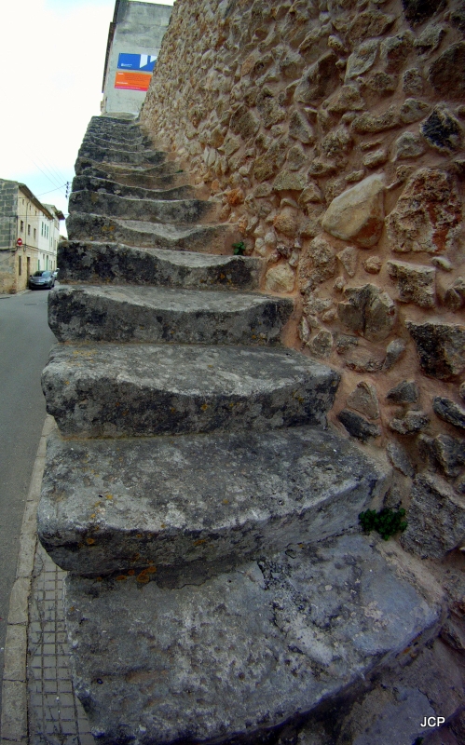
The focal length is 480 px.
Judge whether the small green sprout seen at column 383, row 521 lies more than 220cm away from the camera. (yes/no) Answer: no
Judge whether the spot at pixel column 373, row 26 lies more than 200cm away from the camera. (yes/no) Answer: no
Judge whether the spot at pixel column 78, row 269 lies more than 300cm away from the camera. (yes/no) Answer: no
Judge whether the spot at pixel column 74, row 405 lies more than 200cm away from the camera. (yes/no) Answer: no
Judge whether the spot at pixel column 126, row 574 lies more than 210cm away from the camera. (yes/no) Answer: no
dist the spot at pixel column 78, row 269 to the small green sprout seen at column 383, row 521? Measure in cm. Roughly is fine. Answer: About 112cm, straight-line.
